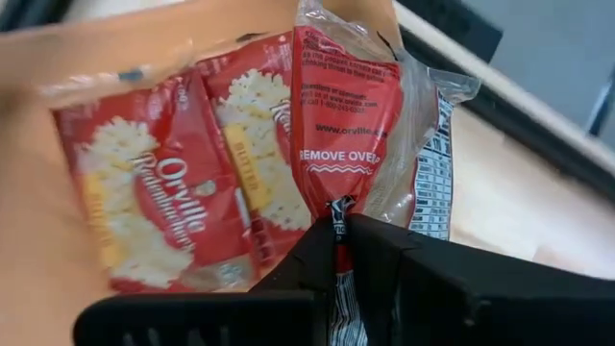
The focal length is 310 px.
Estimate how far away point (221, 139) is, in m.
0.211
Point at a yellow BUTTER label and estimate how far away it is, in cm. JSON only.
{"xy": [257, 191], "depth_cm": 21.7}
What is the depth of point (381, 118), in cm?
11.4
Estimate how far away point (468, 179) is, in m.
0.316
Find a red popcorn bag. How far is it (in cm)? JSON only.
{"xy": [152, 169], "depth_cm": 20.7}
